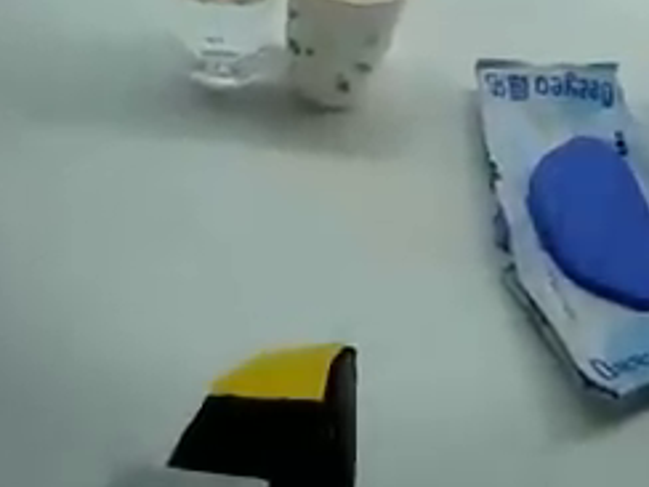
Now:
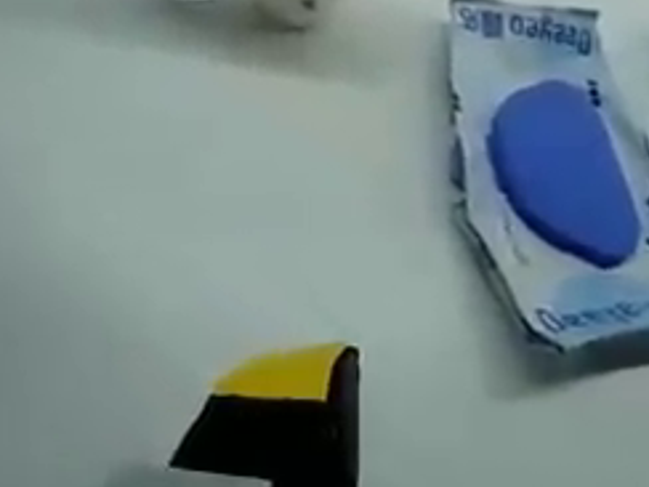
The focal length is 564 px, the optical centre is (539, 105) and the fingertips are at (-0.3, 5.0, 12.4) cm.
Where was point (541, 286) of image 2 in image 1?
[590, 337]
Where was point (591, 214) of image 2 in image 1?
[629, 261]
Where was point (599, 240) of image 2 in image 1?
[638, 286]
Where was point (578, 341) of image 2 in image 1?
[631, 386]
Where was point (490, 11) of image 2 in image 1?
[516, 75]
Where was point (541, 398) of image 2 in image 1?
[593, 441]
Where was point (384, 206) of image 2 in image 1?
[437, 276]
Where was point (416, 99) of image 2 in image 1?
[455, 170]
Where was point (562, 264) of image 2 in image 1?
[607, 313]
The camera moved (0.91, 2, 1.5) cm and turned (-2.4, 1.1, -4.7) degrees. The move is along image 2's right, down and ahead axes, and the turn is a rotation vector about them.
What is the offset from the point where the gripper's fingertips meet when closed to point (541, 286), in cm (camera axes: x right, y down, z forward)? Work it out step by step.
Match in image 1: (590, 337)
Lens distortion: too large to triangulate
Estimated depth ≈ 22.6 cm
Right of the camera ≈ 0.1 cm
Down from the camera ≈ 7.5 cm
From the fingertips = (right, down, depth) − fingertips = (0.1, 7.5, 22.6) − (-0.3, 5.0, 12.4) = (0.4, 2.5, 10.2) cm
If I closed now, would that point be between the fingertips? no
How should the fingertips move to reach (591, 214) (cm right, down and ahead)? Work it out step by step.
Match in image 1: (629, 261)
Lens distortion: too large to triangulate
Estimated depth ≈ 26.7 cm
Right of the camera = (x − centre x) × depth / focal length = (591 − 539) × 26.7 / 564 = 2.5 cm
Down from the camera = (y − centre y) × depth / focal length = (214 − 105) × 26.7 / 564 = 5.2 cm
From the fingertips = (right, down, depth) − fingertips = (2.5, 5.2, 26.7) − (-0.3, 5.0, 12.4) = (2.8, 0.2, 14.3) cm
If I closed now, would that point be between the fingertips? no
